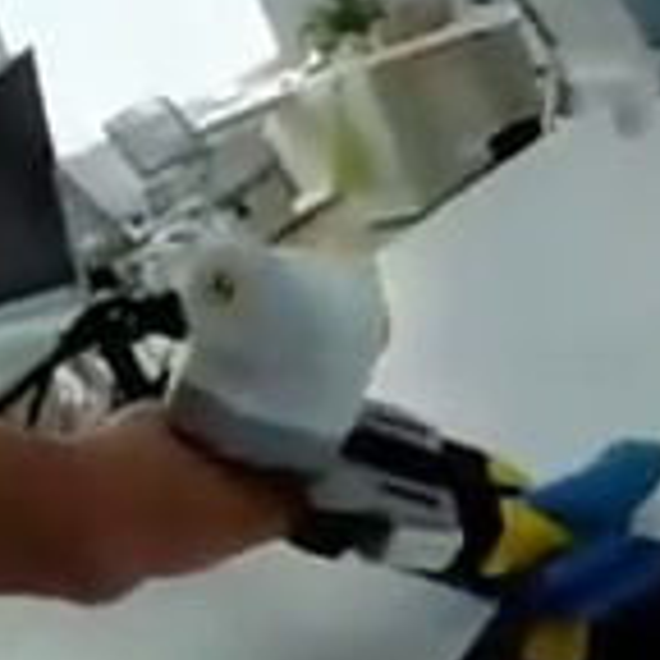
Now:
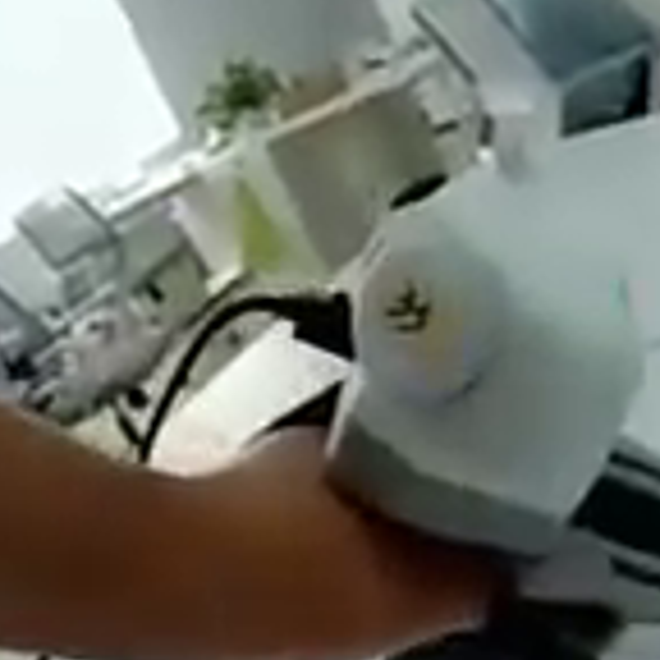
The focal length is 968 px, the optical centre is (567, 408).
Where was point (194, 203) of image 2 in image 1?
[288, 122]
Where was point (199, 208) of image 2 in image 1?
[292, 127]
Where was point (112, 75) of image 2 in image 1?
out of view
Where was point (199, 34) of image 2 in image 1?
out of view
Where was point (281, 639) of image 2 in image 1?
moved
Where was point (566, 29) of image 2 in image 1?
out of view
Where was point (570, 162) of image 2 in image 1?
out of view
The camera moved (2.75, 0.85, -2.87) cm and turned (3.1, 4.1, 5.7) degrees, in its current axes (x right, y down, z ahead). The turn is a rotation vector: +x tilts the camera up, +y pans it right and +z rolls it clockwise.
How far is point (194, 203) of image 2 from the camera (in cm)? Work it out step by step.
Same point in image 1: (288, 122)
Lens distortion: too large to triangulate
Estimated depth ≈ 420.0 cm
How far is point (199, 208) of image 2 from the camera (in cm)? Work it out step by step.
Same point in image 1: (292, 127)
Lens distortion: too large to triangulate
Estimated depth ≈ 418.9 cm
